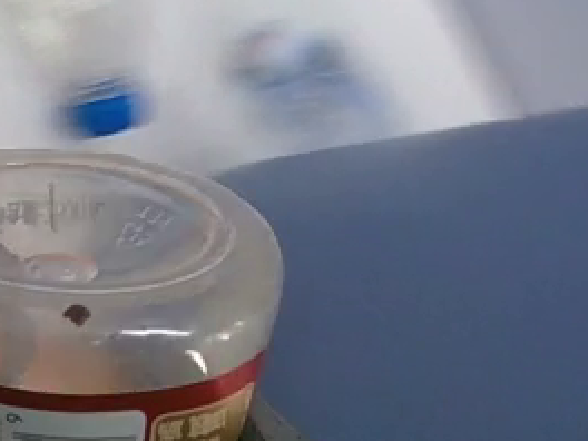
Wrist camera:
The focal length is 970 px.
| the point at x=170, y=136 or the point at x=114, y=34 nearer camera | point at x=114, y=34 |
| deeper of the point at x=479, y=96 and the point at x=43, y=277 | point at x=479, y=96 |
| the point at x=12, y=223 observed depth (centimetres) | 12.1 |
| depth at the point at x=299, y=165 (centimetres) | 42.1 |
